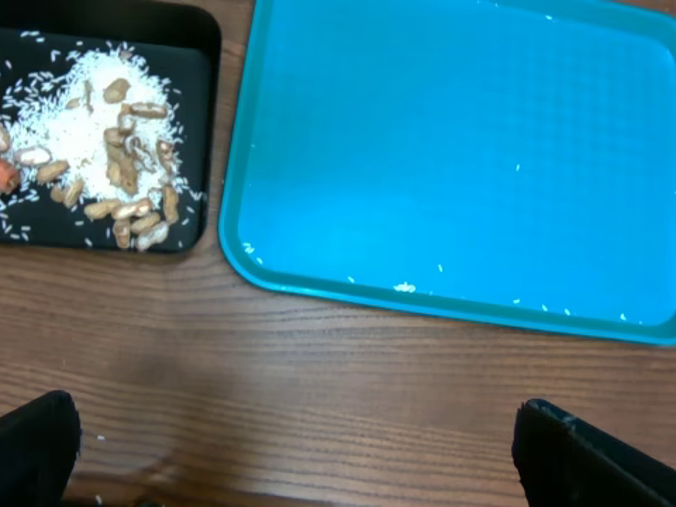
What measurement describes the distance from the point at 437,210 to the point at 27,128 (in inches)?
12.74

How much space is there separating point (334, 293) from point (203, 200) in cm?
12.2

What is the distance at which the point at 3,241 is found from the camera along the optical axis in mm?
307

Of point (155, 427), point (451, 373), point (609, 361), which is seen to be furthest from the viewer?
point (609, 361)

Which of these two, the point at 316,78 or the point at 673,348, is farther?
the point at 673,348

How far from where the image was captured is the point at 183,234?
1.101 ft

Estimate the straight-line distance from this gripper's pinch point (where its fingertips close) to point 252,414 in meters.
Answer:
0.257

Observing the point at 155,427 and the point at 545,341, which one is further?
the point at 545,341

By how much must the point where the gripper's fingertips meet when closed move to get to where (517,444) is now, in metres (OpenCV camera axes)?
(0.047, 0.006, 0.004)

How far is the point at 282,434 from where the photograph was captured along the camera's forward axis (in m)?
0.334

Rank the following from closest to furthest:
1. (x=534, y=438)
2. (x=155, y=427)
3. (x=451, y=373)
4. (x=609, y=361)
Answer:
(x=534, y=438) → (x=155, y=427) → (x=451, y=373) → (x=609, y=361)

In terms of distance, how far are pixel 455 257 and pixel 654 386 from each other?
20.3 centimetres

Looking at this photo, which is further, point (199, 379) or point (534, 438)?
point (199, 379)

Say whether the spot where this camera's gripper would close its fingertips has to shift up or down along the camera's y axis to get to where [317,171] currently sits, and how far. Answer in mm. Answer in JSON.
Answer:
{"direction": "up", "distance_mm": 100}

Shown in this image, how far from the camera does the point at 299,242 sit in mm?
354

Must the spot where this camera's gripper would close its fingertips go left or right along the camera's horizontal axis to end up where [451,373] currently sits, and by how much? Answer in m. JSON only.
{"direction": "right", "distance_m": 0.098}

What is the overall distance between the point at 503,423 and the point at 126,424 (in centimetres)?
28.7

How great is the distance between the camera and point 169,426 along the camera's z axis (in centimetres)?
31.8

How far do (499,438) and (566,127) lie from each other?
0.895 ft

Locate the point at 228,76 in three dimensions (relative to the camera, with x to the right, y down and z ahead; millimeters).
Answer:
(-89, -144, 366)

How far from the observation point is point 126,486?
0.306 m

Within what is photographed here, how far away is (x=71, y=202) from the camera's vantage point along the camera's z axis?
31.6 centimetres

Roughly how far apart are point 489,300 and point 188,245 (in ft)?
0.796

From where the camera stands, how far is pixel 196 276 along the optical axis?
0.336 metres

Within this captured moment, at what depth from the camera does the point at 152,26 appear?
336 millimetres

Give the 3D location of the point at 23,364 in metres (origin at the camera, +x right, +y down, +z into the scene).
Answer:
(-0.222, 0.078, 0.302)

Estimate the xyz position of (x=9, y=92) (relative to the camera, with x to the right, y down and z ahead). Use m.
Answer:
(-0.248, -0.122, 0.323)
